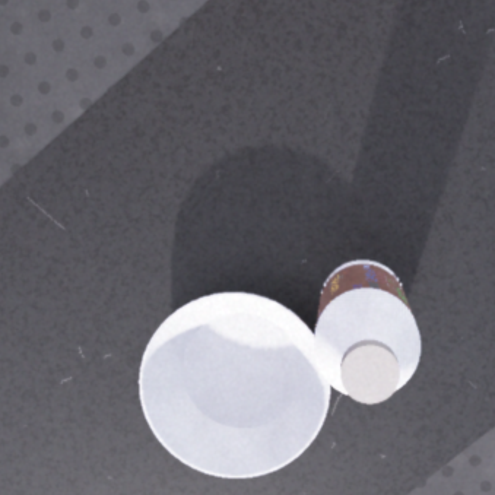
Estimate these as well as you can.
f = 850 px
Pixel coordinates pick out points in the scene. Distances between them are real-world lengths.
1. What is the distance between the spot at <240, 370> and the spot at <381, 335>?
20 cm
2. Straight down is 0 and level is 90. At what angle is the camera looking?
10 degrees
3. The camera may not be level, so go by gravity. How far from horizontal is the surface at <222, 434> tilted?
49 degrees
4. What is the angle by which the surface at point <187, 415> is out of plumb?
39 degrees
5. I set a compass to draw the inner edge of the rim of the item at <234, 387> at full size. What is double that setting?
13 cm
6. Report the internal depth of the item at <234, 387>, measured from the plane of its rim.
4 cm
